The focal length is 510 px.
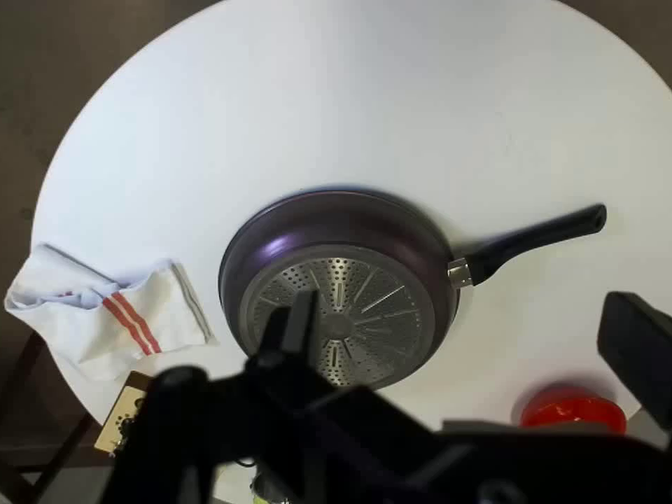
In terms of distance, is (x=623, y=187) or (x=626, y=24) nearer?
(x=623, y=187)

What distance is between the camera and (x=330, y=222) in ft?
1.84

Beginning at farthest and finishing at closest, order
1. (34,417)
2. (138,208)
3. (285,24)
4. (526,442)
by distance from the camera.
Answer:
(34,417) → (138,208) → (285,24) → (526,442)

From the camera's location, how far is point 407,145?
56.2 cm

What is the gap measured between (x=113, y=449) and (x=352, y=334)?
1.387 ft

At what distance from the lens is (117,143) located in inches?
22.26

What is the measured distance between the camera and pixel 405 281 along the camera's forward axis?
566 mm

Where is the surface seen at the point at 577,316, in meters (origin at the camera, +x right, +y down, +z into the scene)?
(0.332, 0.088, 0.690)

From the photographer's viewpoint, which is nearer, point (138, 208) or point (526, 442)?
point (526, 442)

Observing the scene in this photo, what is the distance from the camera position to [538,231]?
598mm

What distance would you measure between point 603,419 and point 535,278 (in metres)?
0.22

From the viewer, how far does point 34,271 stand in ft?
2.07

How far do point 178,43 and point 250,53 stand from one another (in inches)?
2.77

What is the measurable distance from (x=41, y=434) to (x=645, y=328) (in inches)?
85.73

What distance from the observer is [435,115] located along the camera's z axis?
21.42 inches

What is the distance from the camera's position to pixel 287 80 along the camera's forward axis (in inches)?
20.73

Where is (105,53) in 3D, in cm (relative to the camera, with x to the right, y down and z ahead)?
(-52.0, -45.0, 119.4)

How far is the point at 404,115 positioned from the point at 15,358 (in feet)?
5.45

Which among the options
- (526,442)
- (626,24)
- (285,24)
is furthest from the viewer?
(626,24)

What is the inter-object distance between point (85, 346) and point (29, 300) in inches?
3.54

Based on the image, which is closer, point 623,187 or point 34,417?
point 623,187

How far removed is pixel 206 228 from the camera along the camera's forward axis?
2.029 feet

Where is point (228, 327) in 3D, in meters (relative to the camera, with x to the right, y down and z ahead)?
(-0.144, 0.102, 0.702)
